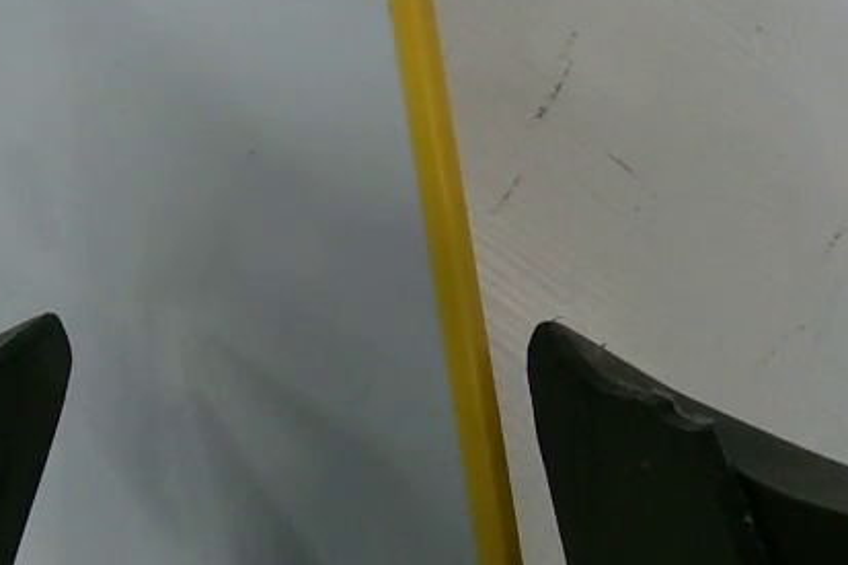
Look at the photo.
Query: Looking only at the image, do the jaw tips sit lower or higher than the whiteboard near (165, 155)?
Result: lower
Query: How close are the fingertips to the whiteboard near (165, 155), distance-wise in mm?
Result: roughly 52 mm
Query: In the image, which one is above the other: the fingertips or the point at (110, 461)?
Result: the fingertips
